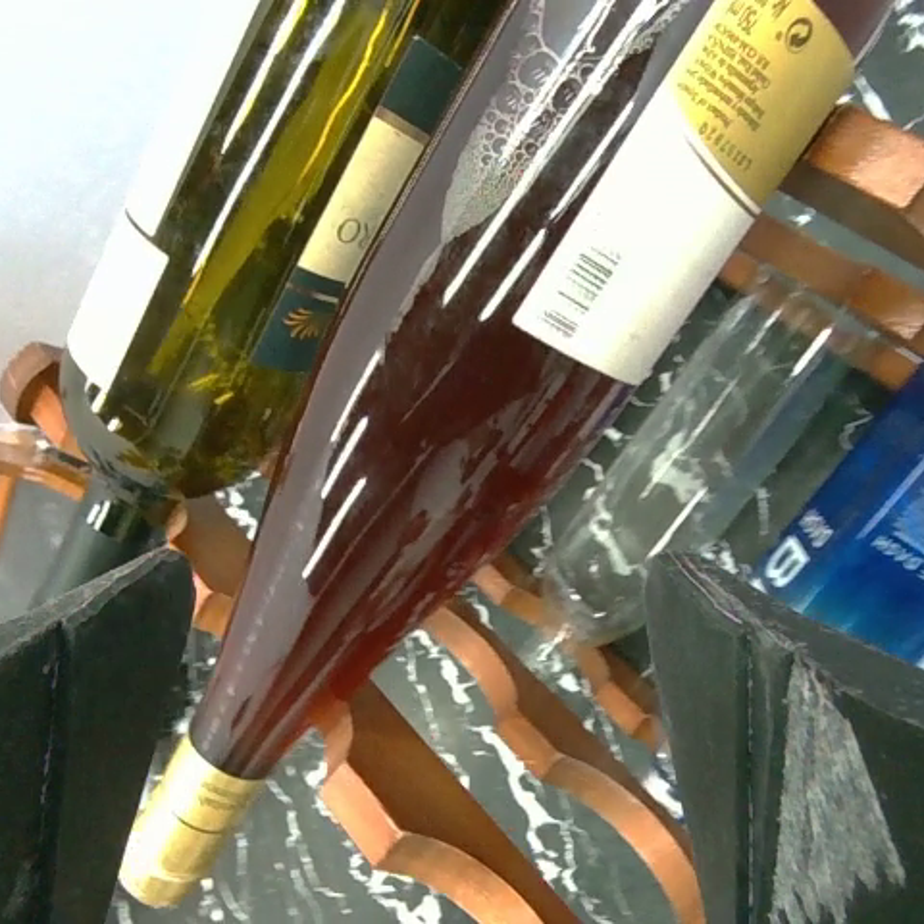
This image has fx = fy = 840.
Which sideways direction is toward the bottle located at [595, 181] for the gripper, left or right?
right
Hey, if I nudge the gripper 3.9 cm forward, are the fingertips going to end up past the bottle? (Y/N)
N
